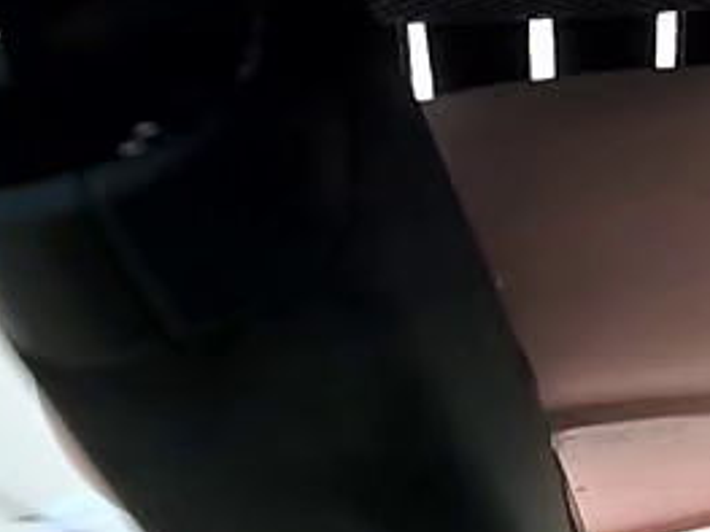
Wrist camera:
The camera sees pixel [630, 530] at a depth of 0.123 m.
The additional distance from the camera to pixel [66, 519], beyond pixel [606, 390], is 0.580 m.
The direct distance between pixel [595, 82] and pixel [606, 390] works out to 0.028 m.
